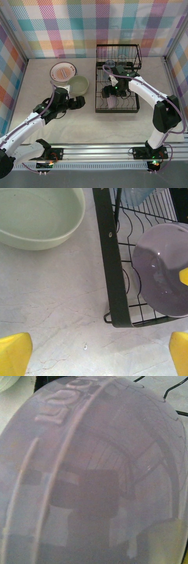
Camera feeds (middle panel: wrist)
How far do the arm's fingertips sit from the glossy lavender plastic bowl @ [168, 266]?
Close to 0.231 meters.
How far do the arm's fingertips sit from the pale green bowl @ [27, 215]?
Close to 0.252 meters.
